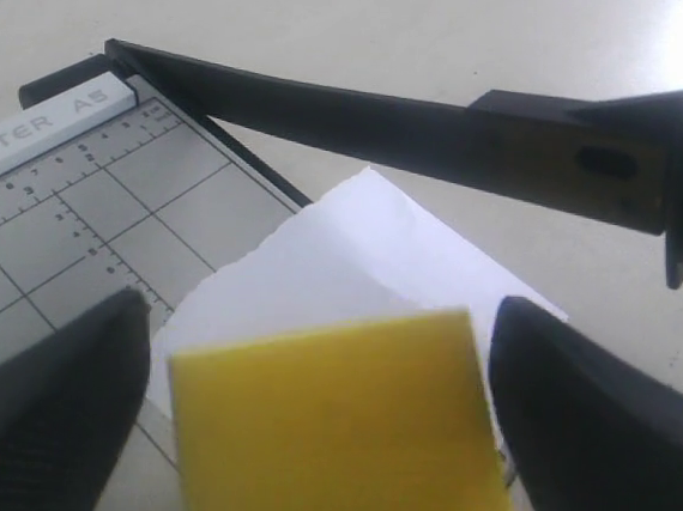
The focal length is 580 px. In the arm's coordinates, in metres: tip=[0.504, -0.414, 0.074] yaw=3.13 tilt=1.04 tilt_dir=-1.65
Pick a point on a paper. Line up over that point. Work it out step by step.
Paper: pixel (362, 254)
Spot straight below the gripper: (316, 353)
Gap right in the picture ≈ 0.024 m
Gap up in the picture ≈ 0.067 m
Picture right, in the arm's axes = (cos(yaw), sin(yaw)) = (cos(3.13), sin(3.13)) = (-1.000, 0.012)
Picture up, in the arm's axes = (-sin(yaw), cos(yaw)) = (-0.012, -1.000)
Move = gap right * picture right + gap up * picture up = 0.024 * (-1.000, 0.012) + 0.067 * (-0.012, -1.000) = (-0.025, -0.067) m
Goal = tip + move = (0.504, -0.414) + (-0.025, -0.067) = (0.479, -0.481) m
Length of the move = sqrt((-0.025)^2 + (-0.067)^2) = 0.072 m
Already lined up (within 0.02 m)? 0.072 >= 0.02, so no
